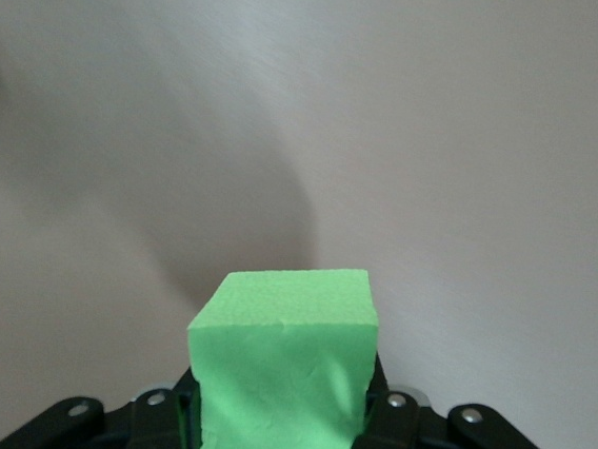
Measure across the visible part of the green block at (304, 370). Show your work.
Physical size ≈ 5.4 cm
Edges: (192, 370), (373, 370)
Apparent size = 373 − 192 = 181 px
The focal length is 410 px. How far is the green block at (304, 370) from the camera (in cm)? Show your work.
Depth = focal length × physical size ÷ apparent size = 410 × 5.4 ÷ 181 = 12.2 cm
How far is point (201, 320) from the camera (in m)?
0.12
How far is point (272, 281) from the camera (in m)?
0.15
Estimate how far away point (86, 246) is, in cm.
21.8
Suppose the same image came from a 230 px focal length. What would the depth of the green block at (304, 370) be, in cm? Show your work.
Depth = focal length × physical size ÷ apparent size = 230 × 5.4 ÷ 181 = 6.9 cm
